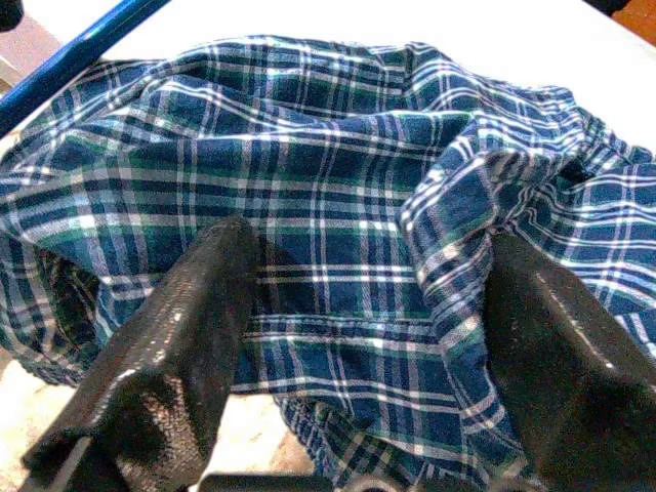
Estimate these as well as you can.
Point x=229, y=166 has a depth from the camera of 10.3 centimetres.
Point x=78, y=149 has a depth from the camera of 9.9 centimetres.
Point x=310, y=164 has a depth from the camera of 10.7 centimetres.
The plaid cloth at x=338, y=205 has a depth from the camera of 10.9 centimetres.
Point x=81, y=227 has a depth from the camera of 9.1 centimetres.
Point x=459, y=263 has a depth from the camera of 8.5 centimetres.
